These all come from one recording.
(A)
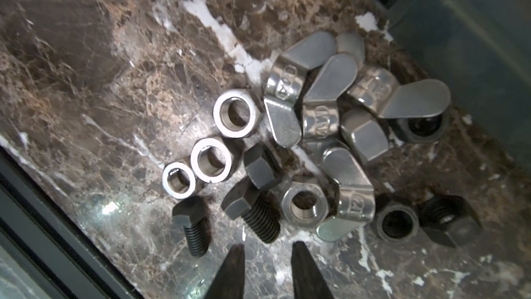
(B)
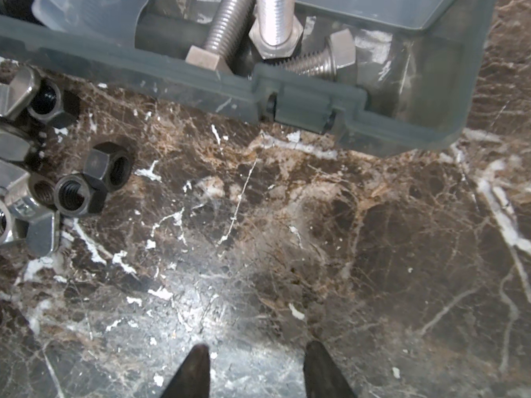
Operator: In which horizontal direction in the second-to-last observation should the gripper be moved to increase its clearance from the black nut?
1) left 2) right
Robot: 1
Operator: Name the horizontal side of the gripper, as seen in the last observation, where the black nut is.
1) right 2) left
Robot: 2
